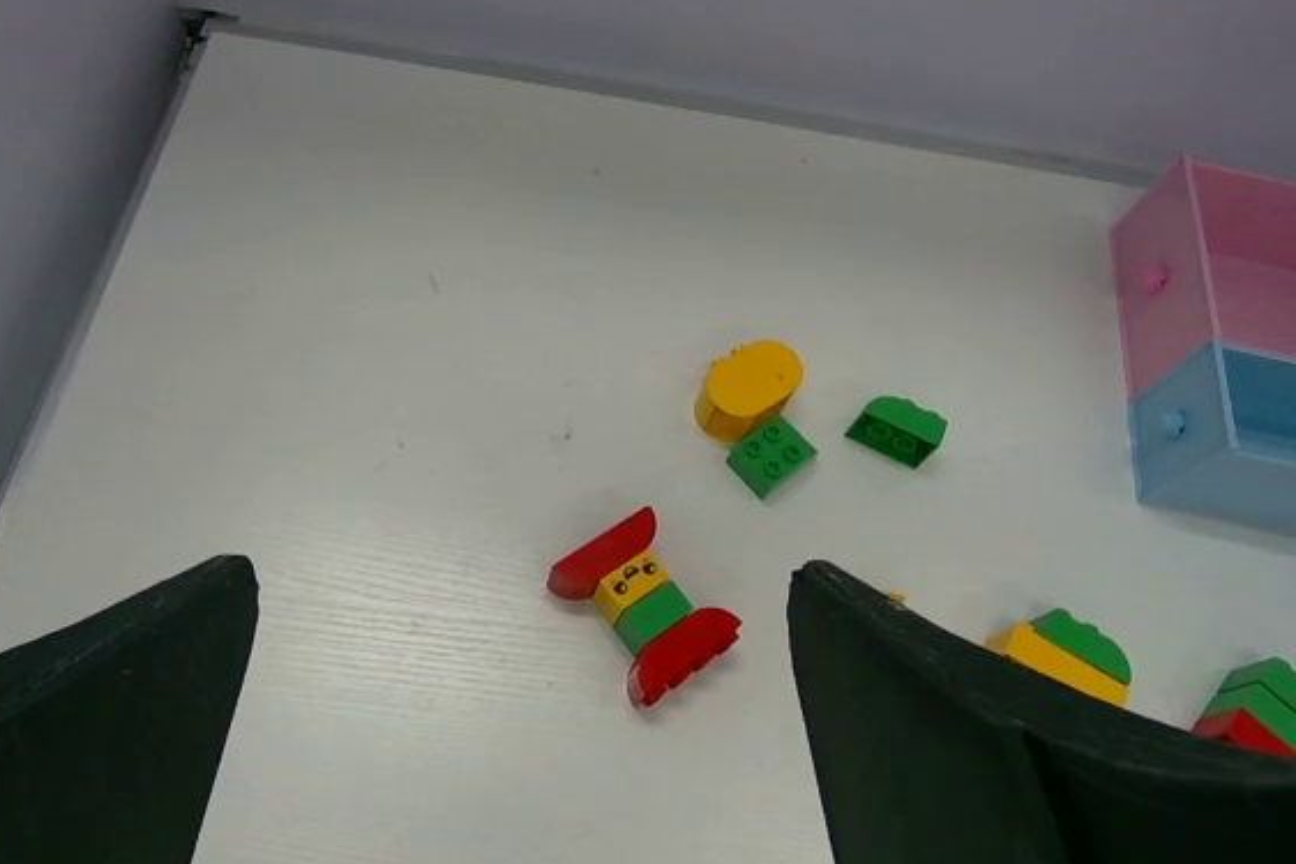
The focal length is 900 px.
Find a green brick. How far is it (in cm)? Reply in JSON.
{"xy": [662, 609], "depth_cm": 45.1}
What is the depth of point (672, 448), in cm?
52.8
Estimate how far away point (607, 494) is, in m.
0.511
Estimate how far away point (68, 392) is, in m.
0.509
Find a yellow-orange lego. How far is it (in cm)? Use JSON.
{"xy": [750, 385], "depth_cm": 51.4}
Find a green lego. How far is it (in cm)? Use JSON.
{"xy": [905, 432], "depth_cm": 51.5}
